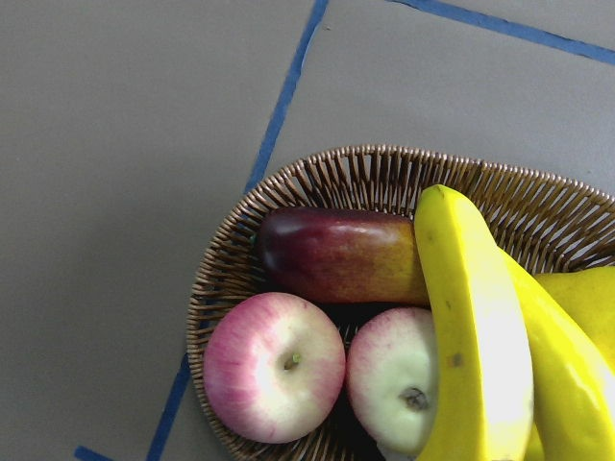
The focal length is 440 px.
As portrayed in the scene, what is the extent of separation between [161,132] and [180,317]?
14.1 centimetres

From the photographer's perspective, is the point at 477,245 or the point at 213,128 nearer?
the point at 477,245

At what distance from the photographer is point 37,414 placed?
337 millimetres

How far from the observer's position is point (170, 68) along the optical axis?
34.2 centimetres

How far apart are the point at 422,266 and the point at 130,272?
0.711ft

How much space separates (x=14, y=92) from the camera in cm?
35.5

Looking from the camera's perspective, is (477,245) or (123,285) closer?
(477,245)

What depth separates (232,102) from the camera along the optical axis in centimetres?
33.5

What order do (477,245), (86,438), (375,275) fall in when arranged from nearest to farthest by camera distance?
(477,245), (375,275), (86,438)

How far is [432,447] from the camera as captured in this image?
0.217 metres

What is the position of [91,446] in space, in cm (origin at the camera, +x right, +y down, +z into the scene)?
(-16.2, 16.2, 33.0)

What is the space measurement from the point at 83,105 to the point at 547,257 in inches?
14.16

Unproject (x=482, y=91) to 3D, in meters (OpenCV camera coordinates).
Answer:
(0.124, -0.098, 0.316)

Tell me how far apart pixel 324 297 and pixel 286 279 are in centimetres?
2.5

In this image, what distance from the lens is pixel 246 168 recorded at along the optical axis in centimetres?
33.1

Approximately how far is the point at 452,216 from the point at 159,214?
0.702 feet

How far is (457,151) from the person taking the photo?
1.034ft

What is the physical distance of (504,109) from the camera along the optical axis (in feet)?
1.028

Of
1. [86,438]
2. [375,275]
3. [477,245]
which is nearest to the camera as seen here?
[477,245]

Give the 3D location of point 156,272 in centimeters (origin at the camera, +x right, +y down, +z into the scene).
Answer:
(-11.5, 3.3, 33.4)

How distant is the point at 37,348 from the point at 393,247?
0.927 ft

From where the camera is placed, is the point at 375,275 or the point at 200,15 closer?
the point at 375,275

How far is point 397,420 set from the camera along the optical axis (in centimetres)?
23.1
